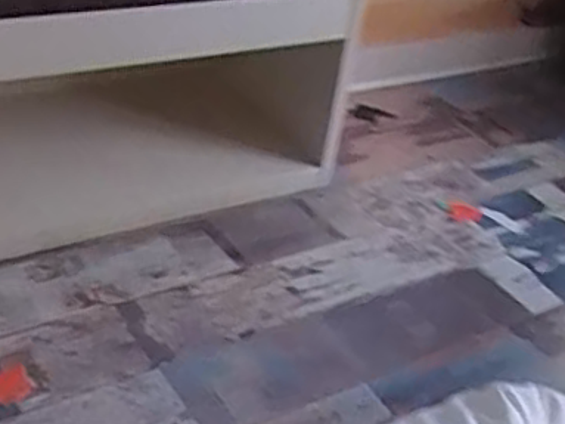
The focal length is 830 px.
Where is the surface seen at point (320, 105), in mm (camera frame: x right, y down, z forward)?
(78, -214, 1686)

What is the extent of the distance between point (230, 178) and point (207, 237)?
0.144 m

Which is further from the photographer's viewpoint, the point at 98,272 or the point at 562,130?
the point at 562,130

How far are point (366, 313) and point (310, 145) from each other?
435 mm

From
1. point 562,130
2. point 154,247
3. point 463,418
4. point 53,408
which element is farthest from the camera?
point 562,130

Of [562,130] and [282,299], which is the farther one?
[562,130]

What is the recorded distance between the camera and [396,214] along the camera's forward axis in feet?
5.675

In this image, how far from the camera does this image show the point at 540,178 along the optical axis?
1.906m

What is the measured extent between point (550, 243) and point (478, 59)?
25.96 inches

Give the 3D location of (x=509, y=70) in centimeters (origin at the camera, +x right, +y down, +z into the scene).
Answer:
(62.1, -38.6, 227.3)

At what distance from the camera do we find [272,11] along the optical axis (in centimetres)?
147.0

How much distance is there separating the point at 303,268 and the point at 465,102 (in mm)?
841

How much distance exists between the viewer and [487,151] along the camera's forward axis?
6.623 feet

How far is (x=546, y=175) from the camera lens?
192.9cm

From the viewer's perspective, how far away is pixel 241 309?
4.797ft

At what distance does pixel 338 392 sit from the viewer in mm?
1317

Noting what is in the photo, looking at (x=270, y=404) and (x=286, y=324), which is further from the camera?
(x=286, y=324)

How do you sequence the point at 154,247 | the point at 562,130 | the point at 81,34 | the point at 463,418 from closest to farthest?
1. the point at 463,418
2. the point at 81,34
3. the point at 154,247
4. the point at 562,130

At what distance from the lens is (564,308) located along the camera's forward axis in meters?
1.527

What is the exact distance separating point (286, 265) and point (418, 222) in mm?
321

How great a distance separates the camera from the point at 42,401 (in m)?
1.239

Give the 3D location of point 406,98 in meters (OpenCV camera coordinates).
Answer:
(0.321, -0.294, 2.156)

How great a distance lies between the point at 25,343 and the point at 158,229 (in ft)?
1.301
